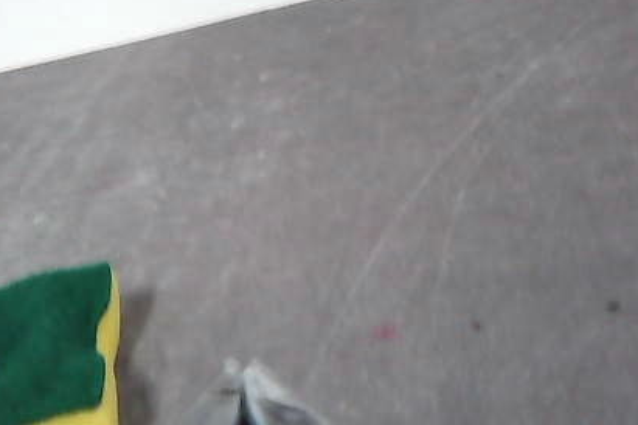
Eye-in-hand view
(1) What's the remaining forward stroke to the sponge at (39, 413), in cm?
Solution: 11.3 cm
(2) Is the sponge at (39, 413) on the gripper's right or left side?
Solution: Left
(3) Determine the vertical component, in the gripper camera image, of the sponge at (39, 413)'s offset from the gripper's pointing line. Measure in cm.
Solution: 8.4 cm down
